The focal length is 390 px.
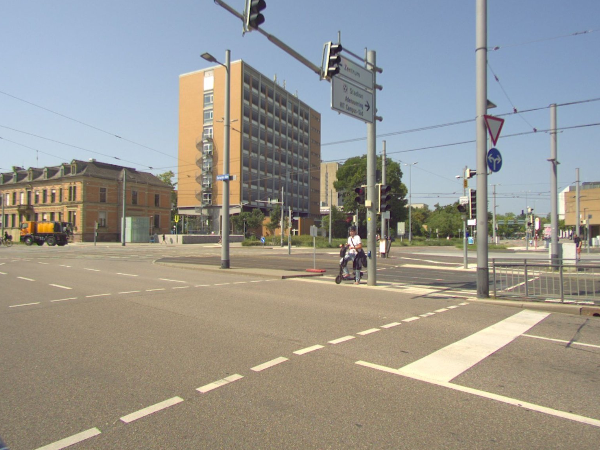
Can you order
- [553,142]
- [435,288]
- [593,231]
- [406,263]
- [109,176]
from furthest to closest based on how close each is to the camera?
1. [109,176]
2. [593,231]
3. [406,263]
4. [553,142]
5. [435,288]

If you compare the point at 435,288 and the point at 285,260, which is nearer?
the point at 435,288

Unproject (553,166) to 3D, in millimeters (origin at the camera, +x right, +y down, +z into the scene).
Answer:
(11239, -2528, 18025)

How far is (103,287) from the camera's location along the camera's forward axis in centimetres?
1001

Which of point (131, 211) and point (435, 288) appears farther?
point (131, 211)

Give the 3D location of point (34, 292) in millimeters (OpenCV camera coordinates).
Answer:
(-6262, 1550, 8951)

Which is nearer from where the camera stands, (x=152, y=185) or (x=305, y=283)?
(x=305, y=283)

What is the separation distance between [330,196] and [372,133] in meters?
38.7

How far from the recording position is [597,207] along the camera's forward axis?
174 feet

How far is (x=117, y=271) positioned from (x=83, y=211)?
184 feet

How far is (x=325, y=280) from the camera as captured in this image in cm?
1305

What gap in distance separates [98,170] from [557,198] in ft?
228

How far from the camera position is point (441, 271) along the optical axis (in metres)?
18.2

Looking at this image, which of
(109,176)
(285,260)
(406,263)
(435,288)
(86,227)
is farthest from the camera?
(109,176)

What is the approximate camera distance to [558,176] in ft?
59.2

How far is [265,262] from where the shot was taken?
75.7ft

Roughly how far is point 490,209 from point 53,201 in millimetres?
77118

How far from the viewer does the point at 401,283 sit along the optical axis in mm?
13091

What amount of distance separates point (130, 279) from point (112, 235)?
62409 millimetres

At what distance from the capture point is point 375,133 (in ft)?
39.5

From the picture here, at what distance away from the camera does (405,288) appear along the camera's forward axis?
1134 cm

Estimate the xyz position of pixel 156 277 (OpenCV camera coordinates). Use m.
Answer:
(-4.92, 1.74, 13.20)

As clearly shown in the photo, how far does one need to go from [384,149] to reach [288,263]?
10.4 m
